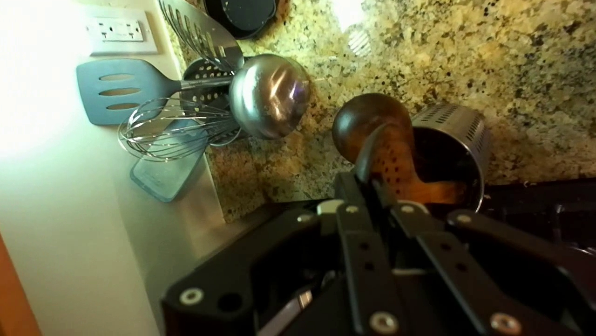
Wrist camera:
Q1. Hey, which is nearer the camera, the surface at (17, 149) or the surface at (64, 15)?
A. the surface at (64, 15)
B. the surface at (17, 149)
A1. B. the surface at (17, 149)

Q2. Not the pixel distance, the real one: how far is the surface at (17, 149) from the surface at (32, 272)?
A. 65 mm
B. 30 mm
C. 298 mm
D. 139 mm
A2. D. 139 mm

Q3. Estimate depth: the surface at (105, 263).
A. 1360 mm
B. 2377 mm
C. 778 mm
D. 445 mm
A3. D. 445 mm

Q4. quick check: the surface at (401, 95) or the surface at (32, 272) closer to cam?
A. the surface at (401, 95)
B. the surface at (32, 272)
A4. B. the surface at (32, 272)

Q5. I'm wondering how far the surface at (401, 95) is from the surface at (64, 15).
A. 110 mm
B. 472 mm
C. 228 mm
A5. B. 472 mm

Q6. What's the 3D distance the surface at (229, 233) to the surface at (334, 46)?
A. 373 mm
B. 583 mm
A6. A. 373 mm

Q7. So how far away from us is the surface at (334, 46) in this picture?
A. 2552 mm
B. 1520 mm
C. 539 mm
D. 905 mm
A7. C. 539 mm

